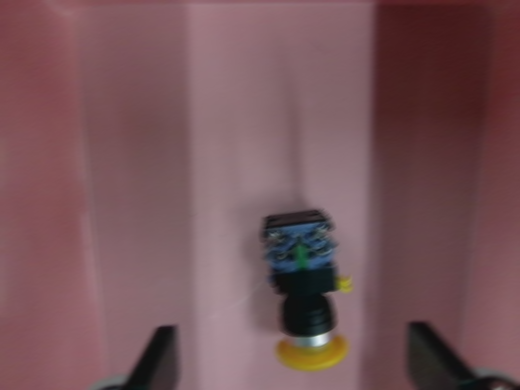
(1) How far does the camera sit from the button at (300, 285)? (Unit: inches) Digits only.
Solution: 7.4
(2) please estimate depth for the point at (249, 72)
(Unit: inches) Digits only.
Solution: 7.8
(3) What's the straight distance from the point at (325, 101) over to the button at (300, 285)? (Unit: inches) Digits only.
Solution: 3.8
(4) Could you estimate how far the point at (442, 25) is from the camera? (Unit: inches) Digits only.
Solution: 7.6
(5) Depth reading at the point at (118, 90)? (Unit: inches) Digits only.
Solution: 7.8
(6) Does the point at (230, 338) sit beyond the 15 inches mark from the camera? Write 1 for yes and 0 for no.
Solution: 0
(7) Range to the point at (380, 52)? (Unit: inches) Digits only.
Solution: 7.7
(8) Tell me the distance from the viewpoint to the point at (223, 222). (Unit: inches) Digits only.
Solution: 8.4
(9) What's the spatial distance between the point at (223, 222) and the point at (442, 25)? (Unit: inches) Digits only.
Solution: 6.1
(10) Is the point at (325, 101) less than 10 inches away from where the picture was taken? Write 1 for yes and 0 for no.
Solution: 1
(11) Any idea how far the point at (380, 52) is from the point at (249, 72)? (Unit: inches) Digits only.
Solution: 2.7
